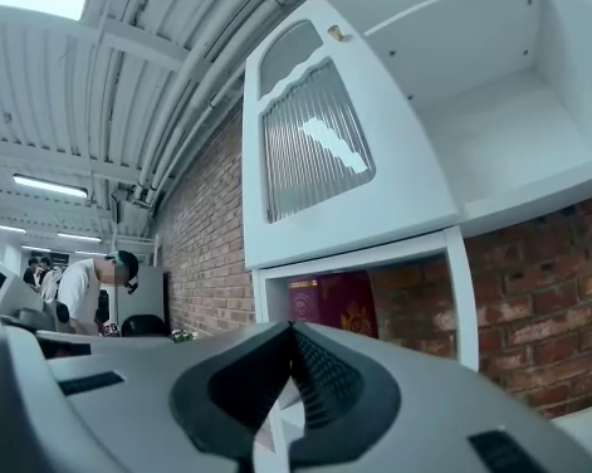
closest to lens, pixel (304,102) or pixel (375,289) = pixel (304,102)
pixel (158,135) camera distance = 132 cm
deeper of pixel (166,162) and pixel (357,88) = pixel (166,162)
